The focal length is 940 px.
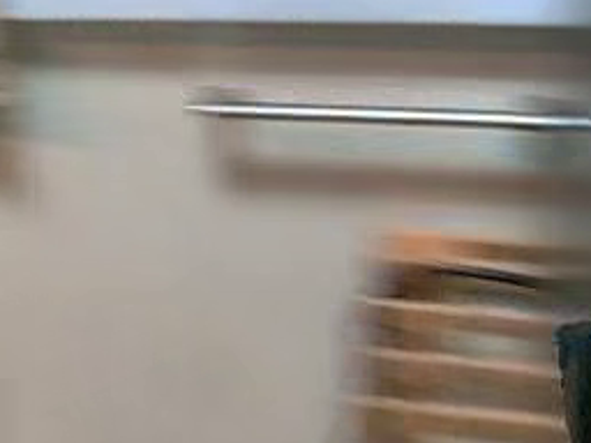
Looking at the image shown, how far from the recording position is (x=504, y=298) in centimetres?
54.0

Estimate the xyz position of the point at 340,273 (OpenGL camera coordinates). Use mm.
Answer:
(28, -34, -610)

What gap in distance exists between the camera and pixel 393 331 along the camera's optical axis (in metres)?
0.52

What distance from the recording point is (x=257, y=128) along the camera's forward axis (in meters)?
0.57

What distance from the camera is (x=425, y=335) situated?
518 millimetres

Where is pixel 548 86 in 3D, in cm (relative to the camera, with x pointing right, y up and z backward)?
(13.8, 7.4, -54.1)

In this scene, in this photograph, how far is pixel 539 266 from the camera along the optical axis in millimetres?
553

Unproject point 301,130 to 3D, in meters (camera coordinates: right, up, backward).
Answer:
(0.002, 0.055, -0.568)

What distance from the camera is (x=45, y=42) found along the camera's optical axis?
56.0 centimetres

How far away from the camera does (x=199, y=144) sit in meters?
0.58

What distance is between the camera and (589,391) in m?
0.10

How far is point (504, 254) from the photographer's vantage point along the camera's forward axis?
0.56 m
